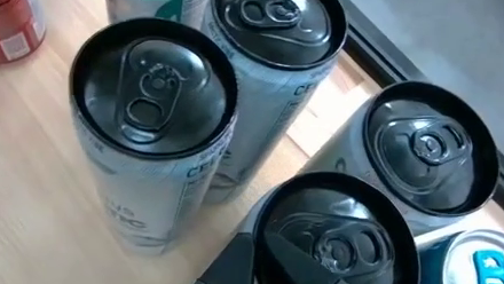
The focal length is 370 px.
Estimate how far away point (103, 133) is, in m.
0.111
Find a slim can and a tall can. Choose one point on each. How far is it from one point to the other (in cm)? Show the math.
Slim can: at (411, 143), depth ≈ 13.4 cm
Tall can: at (152, 76), depth ≈ 12.1 cm
Gap across the image ≈ 9.3 cm
Depth gap = 13.4 - 12.1 = 1.3 cm
Total distance = √(gap across the image² + depth gap²) = √(9.3² + 1.3²) = 9.4 cm
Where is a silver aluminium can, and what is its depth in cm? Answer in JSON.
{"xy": [175, 2], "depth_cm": 17.4}
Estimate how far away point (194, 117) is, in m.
0.119
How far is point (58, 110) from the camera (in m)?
0.276
